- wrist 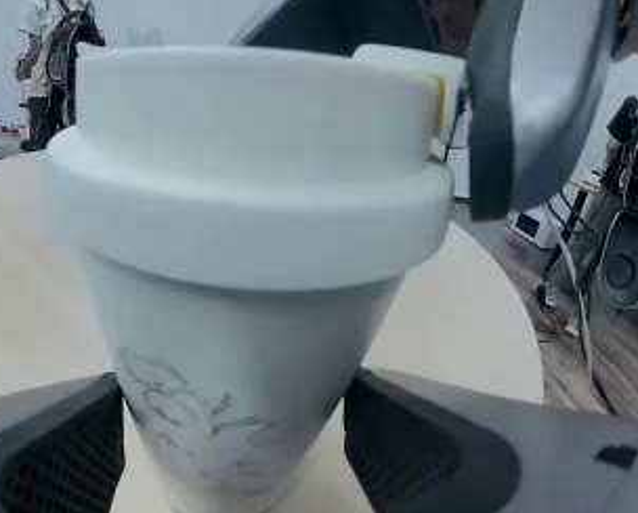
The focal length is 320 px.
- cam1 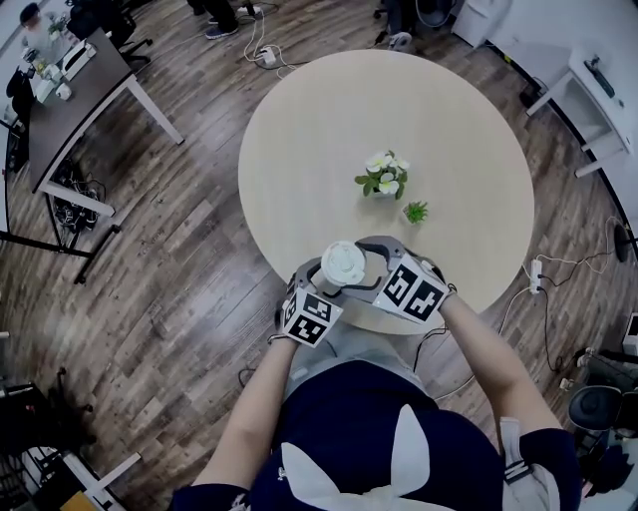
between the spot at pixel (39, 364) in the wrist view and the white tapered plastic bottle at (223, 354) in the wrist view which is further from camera The spot at pixel (39, 364) in the wrist view is further away.
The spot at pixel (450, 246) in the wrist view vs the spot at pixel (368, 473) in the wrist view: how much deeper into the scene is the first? Around 0.406 metres, I think.
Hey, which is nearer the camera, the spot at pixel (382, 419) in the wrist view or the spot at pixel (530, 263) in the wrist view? The spot at pixel (382, 419) in the wrist view is in front.
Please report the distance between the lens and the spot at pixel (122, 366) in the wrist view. Close to 0.058 metres.
